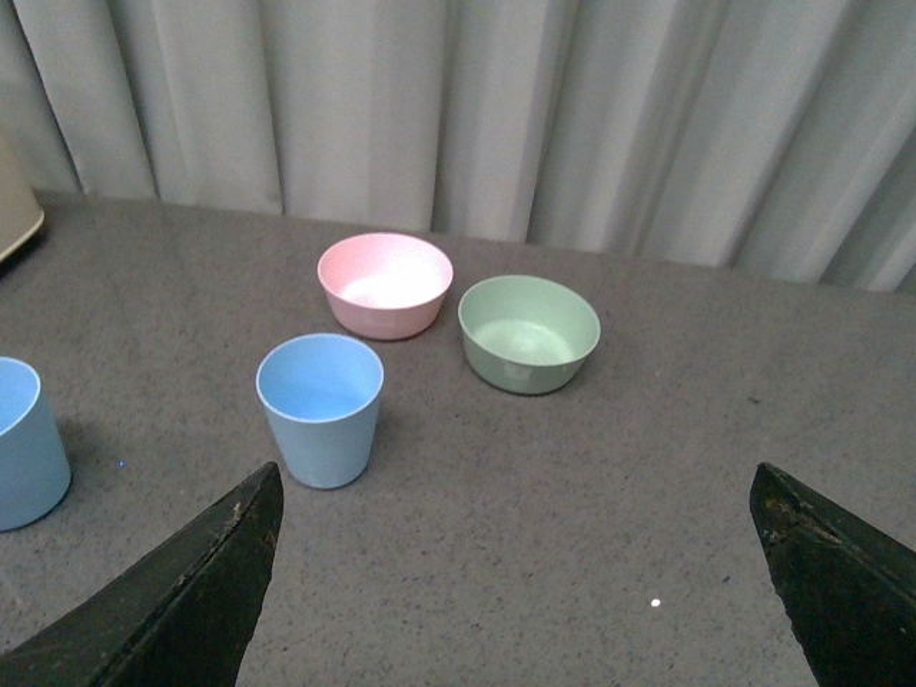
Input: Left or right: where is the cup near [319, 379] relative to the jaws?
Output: Left
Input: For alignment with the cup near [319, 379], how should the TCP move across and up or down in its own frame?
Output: Left 10.3 cm and down 14.1 cm
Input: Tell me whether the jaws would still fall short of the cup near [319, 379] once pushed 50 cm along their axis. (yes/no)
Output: No
